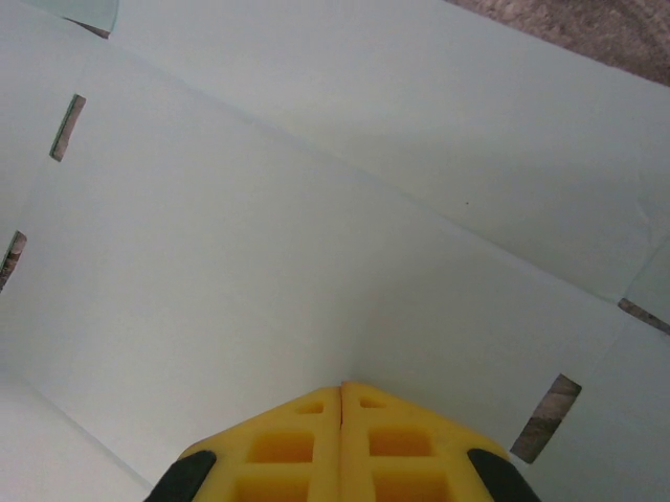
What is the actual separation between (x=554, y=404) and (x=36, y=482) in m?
0.15

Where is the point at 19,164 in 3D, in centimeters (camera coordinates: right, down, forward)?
(-9.8, -2.7, 12.6)

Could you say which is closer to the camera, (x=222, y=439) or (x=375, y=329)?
(x=222, y=439)

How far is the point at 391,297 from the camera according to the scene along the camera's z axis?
96 mm

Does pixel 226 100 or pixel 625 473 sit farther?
pixel 226 100

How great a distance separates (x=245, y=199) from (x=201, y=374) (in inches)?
1.90

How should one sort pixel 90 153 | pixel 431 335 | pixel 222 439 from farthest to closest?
pixel 90 153 → pixel 431 335 → pixel 222 439

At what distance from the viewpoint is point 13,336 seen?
12.6 centimetres

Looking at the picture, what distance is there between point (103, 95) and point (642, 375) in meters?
0.15

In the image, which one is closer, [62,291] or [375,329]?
[375,329]

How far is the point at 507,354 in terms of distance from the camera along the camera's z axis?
0.294ft

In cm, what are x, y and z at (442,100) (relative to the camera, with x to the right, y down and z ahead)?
(2.4, -3.4, 9.3)

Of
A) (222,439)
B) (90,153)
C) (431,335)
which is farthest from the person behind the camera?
(90,153)

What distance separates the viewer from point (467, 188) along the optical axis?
0.09 metres

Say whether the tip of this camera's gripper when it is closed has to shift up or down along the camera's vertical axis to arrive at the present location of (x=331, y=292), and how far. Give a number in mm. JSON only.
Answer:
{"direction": "up", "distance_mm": 25}

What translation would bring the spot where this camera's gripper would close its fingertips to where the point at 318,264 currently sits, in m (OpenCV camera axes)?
(-0.005, -0.032, 0.007)

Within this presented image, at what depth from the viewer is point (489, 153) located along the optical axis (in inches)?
3.56

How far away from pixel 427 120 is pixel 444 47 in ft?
0.06

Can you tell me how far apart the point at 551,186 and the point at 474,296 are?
0.03 metres

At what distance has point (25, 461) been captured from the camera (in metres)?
0.12

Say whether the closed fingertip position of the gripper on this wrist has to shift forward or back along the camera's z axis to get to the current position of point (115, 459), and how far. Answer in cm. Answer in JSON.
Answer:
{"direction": "forward", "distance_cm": 2.3}

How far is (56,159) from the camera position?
4.80 inches

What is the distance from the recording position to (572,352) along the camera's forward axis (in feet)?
0.28

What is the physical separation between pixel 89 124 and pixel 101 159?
0.01m

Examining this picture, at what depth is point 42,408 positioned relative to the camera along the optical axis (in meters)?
0.12

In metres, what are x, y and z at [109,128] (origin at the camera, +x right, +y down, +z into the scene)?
(-0.065, -0.036, 0.117)

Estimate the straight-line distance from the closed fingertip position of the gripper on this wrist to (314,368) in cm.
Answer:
1.2
